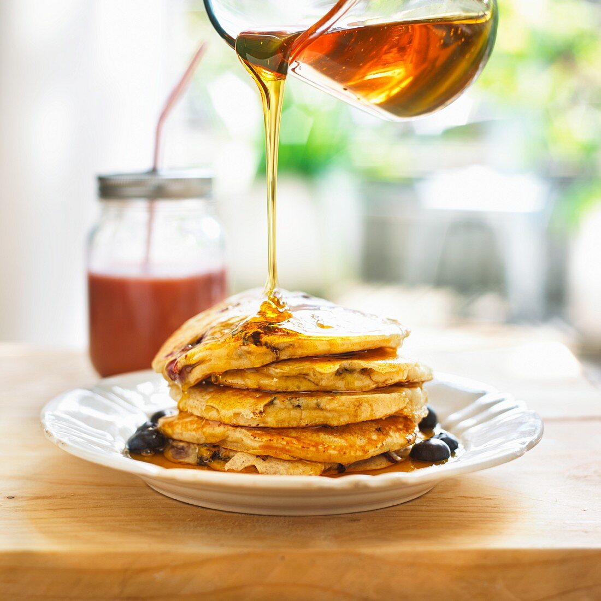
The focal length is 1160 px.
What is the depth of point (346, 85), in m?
0.563
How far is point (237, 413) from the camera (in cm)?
51.8
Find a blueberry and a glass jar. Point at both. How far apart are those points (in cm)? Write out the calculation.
Blueberry: at (146, 442), depth ≈ 55.0 cm
Glass jar: at (151, 265), depth ≈ 72.4 cm
Offset across the image ≈ 9.1 cm
Depth offset = 72.4 − 55.0 = 17.4 cm
Distance = √(offset across the image² + depth offset²) = √(9.1² + 17.4²) = 19.6 cm
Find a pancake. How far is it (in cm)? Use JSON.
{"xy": [268, 335], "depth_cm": 51.6}
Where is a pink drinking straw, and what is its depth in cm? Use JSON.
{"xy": [160, 131], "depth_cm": 71.2}
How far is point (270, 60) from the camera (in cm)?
54.3
